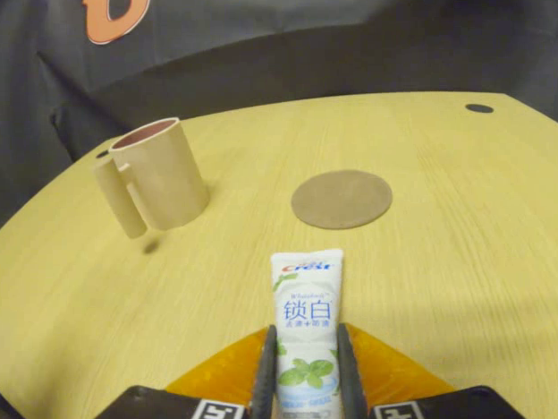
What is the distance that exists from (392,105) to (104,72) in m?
0.837

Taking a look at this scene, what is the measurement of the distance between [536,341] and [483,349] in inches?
1.52

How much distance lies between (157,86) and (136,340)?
731mm

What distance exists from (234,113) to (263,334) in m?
0.604

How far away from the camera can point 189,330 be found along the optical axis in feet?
0.562

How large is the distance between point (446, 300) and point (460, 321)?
0.019 metres

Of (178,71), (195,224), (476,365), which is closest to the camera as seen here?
(476,365)

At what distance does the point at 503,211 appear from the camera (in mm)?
192

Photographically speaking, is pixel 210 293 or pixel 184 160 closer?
pixel 210 293

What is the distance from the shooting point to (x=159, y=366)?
0.149 meters

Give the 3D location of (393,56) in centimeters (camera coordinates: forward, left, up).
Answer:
(47.8, -22.5, 35.7)

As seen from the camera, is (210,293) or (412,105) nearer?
(210,293)

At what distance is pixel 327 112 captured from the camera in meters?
0.499

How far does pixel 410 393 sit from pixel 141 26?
0.913 m

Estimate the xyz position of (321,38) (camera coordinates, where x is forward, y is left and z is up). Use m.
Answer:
(0.494, -0.076, 0.399)

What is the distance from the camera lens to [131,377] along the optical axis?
0.465 ft

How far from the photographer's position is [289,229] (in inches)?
9.40

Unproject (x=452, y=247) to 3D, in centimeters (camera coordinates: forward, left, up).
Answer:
(17.9, -12.3, -3.2)

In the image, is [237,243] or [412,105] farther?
[412,105]

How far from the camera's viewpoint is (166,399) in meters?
0.067

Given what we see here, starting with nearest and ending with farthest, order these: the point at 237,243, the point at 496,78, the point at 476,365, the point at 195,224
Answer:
the point at 476,365
the point at 237,243
the point at 195,224
the point at 496,78

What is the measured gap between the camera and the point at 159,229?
0.918ft

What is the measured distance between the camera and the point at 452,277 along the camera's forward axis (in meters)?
0.158
